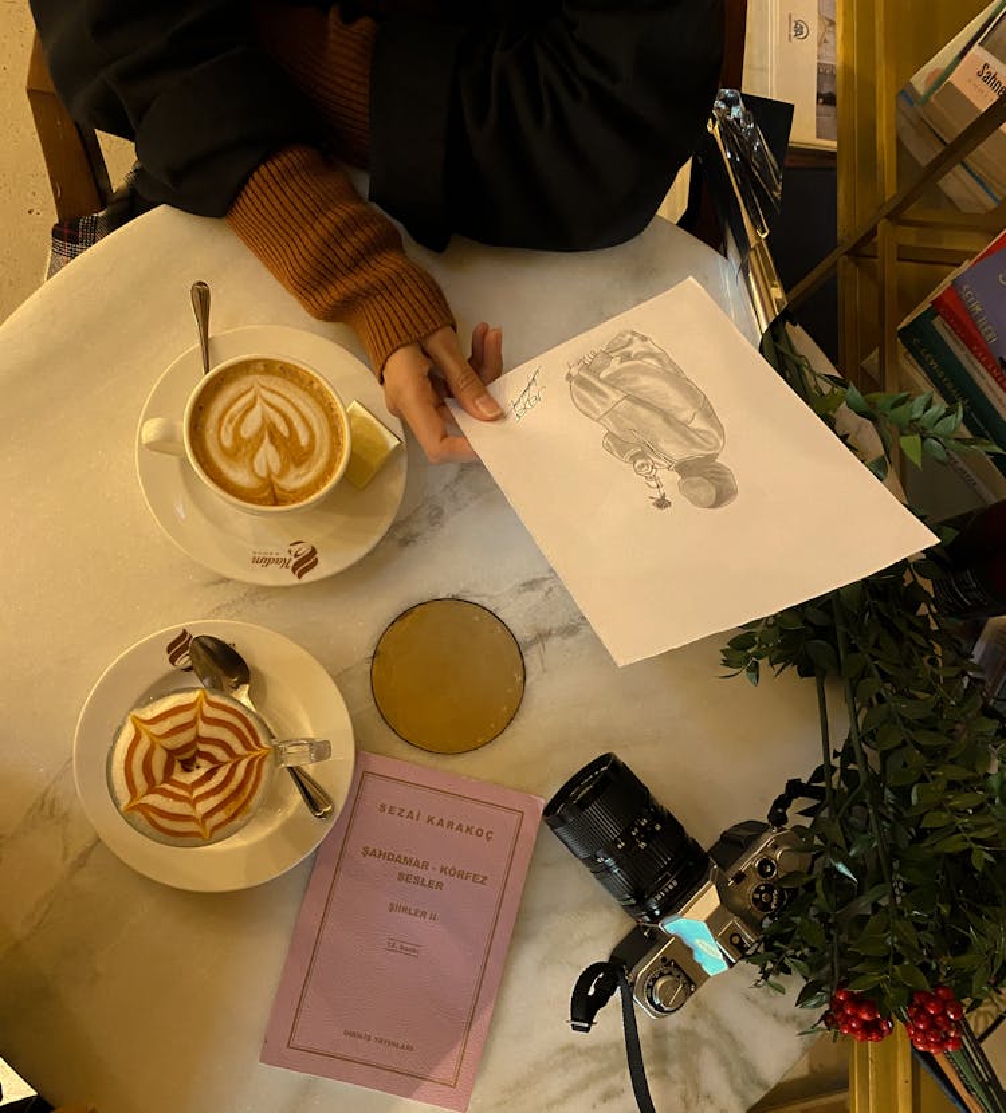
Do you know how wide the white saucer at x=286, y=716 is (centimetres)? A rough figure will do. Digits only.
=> 15
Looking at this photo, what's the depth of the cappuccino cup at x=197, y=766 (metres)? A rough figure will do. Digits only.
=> 0.67
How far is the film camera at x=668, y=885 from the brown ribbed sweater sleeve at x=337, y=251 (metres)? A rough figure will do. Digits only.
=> 0.41
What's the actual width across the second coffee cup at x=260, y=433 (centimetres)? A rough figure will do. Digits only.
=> 9
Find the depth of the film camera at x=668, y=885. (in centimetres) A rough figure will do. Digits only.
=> 72
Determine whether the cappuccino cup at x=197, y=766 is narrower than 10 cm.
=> Yes
